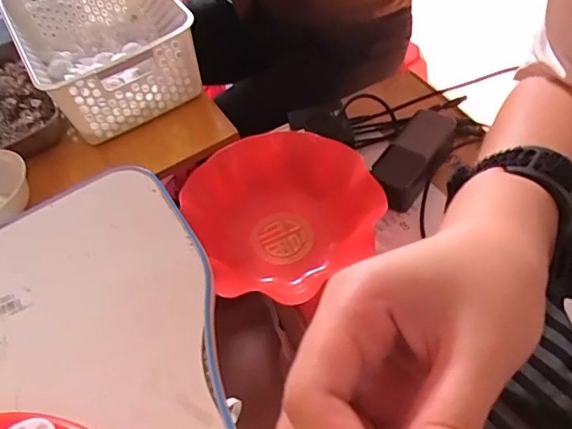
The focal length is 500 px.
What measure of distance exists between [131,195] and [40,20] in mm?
575

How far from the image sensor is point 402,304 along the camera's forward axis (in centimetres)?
15.3

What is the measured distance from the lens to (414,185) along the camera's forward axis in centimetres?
60.2

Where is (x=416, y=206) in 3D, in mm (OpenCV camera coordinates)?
(159, -10, 607)

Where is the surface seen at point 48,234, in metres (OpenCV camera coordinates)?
(-0.191, 0.016, 0.399)

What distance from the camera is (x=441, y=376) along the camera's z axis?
14.6 centimetres

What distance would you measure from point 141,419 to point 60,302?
0.11 meters

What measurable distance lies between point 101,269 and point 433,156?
0.41 meters

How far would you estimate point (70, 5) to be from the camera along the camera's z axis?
82.8 cm

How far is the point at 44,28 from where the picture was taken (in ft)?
2.71

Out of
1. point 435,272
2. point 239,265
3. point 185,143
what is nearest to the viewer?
point 435,272

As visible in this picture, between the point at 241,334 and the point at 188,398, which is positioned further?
the point at 241,334

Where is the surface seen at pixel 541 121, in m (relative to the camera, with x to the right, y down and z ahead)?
(0.155, -0.056, 0.304)

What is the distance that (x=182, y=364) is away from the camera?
1.069ft

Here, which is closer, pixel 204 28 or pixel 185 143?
pixel 185 143

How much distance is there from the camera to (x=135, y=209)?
1.339 ft

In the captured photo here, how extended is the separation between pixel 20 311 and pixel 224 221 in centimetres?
27.3

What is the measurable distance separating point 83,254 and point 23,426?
14.2 cm

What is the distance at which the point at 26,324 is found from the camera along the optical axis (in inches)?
14.01

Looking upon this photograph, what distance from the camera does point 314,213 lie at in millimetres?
612

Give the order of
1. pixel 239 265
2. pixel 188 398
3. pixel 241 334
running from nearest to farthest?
pixel 188 398
pixel 239 265
pixel 241 334

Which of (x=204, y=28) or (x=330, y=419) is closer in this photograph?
(x=330, y=419)

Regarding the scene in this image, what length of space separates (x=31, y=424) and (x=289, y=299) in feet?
0.89
